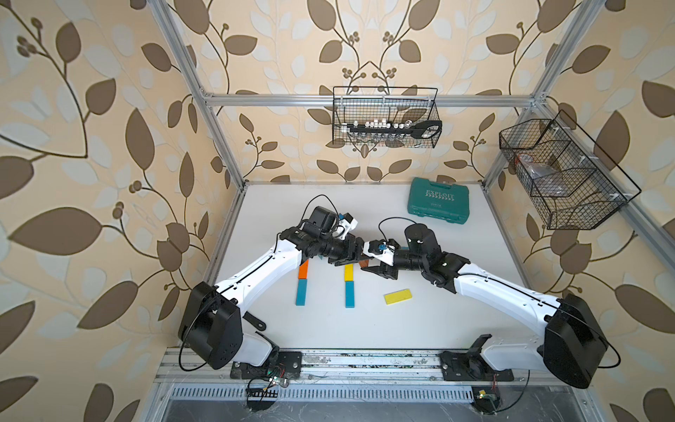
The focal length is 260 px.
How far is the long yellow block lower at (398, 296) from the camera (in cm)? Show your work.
Endpoints: (384, 300), (411, 293)
Physical size ~ 9.6 cm
Apparent size = sqrt((411 - 384)**2 + (300 - 293)**2) = 28 px
Distance = focal length * physical size / apparent size = 260 * 9.6 / 28 = 89.1 cm
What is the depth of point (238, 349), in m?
0.466
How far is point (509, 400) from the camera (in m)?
0.702
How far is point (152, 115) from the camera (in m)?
0.731
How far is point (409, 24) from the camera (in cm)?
77.0
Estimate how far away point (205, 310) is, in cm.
46.8
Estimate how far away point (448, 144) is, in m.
1.090
